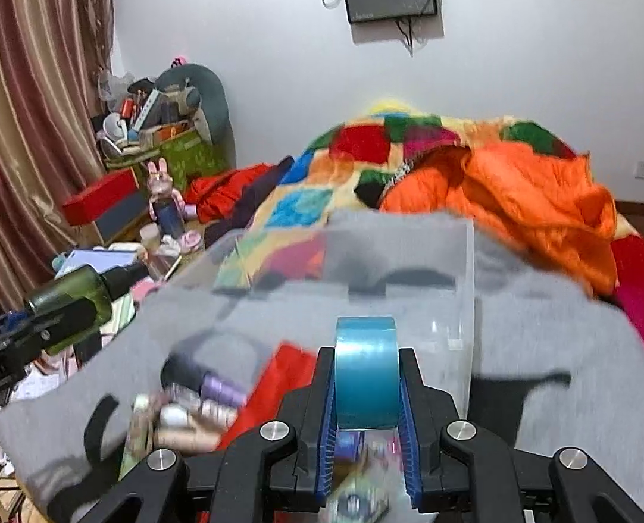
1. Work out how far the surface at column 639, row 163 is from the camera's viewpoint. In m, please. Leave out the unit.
1.285
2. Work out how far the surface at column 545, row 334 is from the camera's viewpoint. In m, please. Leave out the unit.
0.255
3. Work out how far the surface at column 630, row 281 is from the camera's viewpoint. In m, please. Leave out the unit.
0.473
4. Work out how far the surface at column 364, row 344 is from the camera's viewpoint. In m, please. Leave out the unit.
0.105
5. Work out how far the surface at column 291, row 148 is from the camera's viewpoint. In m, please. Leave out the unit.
1.935
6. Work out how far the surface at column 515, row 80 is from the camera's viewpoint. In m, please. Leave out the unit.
1.350
